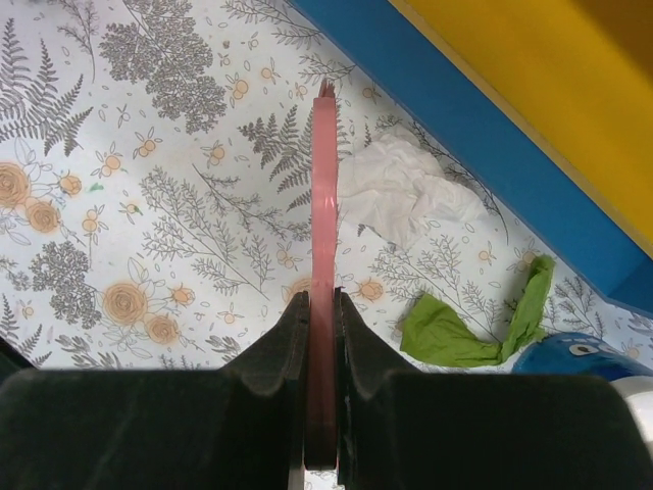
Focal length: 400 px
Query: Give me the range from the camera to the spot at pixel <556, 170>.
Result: 33.9 centimetres
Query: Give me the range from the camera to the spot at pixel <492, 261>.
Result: 36.3 centimetres
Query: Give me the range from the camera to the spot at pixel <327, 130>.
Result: 15.6 centimetres
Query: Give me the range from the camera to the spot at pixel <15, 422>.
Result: 3.1 centimetres
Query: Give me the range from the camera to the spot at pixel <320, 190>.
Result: 15.1 centimetres
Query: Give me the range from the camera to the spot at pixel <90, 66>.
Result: 34.1 centimetres
